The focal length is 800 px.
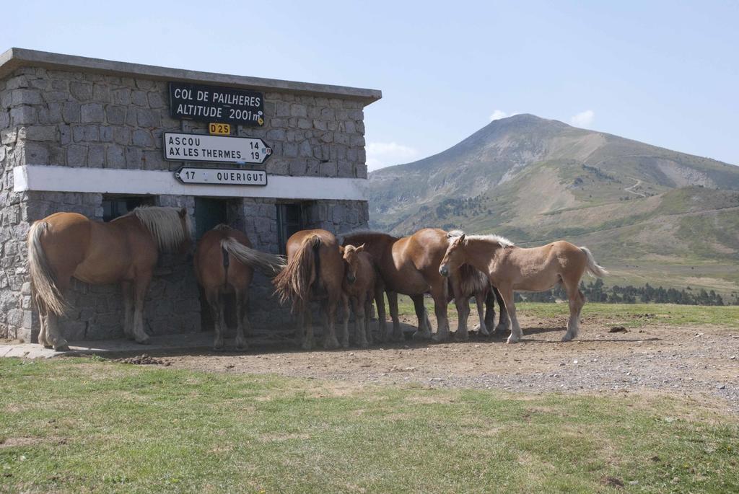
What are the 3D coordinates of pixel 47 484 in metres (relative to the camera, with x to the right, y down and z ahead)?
(-2.02, 1.49, 5.04)

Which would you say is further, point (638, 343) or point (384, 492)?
point (638, 343)

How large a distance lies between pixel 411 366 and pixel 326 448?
3.76 meters

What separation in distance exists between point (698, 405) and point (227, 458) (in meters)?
4.08

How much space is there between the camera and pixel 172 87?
13.2 meters

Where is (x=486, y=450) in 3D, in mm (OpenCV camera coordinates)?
(858, 1498, 5895)

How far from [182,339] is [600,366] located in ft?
21.6

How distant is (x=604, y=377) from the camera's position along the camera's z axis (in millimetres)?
8336

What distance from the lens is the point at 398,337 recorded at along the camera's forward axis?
1297 cm

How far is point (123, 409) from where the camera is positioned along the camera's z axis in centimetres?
694

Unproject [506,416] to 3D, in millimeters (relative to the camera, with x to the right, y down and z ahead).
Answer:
(1144, 1411, 6664)

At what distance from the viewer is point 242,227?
1412cm

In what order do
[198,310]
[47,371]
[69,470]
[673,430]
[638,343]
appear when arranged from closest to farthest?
[69,470] → [673,430] → [47,371] → [638,343] → [198,310]

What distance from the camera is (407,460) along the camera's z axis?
18.8ft

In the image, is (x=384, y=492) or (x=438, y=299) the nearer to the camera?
(x=384, y=492)

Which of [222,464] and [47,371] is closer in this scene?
[222,464]

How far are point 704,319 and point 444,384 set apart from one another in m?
8.01

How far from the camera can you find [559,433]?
6.16 m

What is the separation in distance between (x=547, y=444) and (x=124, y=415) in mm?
3472

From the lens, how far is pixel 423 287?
508 inches

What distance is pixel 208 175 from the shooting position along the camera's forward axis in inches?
531

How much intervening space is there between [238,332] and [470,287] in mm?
3815

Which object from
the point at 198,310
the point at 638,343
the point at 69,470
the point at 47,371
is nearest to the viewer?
the point at 69,470
